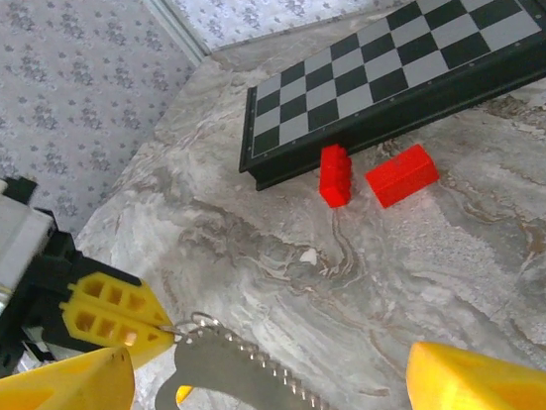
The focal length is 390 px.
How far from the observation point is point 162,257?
54.4cm

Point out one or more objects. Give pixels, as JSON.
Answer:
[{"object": "keyring", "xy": [246, 380]}, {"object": "key", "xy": [183, 393]}]

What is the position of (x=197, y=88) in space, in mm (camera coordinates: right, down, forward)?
(-159, -244, 818)

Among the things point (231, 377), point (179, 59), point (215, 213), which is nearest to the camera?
point (231, 377)

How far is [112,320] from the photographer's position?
0.208 meters

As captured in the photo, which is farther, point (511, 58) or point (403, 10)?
point (403, 10)

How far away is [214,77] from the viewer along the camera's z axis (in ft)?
2.634

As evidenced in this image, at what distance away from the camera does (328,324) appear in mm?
349

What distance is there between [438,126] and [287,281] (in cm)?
22.8

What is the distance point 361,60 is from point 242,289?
12.31 inches

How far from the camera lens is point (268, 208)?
484mm

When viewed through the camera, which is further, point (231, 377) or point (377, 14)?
point (377, 14)

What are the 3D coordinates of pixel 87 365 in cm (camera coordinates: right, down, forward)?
(-3.9, 3.4, 7.9)

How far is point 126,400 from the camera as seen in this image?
89 mm

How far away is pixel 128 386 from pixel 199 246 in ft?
1.405

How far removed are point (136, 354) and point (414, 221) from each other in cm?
26.8

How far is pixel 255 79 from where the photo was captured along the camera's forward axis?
2.298 ft

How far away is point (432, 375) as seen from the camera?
0.080 meters
